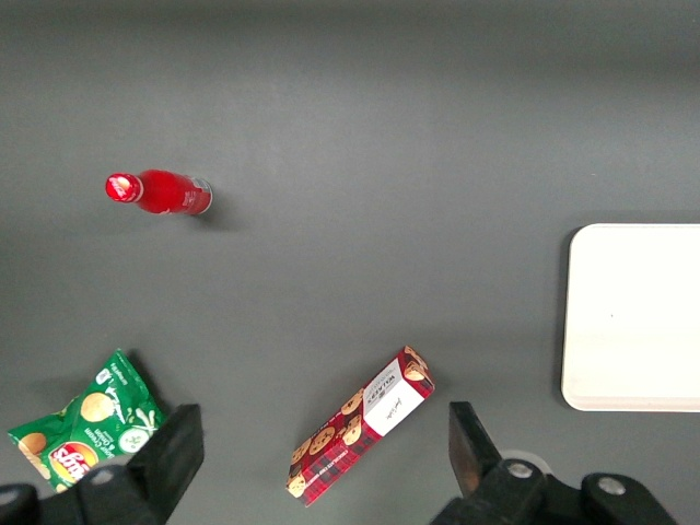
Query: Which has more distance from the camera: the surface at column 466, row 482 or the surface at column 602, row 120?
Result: surface at column 602, row 120
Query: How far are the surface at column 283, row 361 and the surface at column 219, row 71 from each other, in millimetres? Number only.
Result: 412
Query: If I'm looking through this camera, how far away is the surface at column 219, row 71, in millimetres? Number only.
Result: 571
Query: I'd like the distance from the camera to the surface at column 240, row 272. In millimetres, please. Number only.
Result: 603
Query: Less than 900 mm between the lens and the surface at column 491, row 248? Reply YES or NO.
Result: YES
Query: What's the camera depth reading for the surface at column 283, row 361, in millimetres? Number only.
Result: 617
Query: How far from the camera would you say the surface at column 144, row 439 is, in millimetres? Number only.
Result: 575
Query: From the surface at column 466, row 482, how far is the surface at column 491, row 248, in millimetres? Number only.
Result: 501
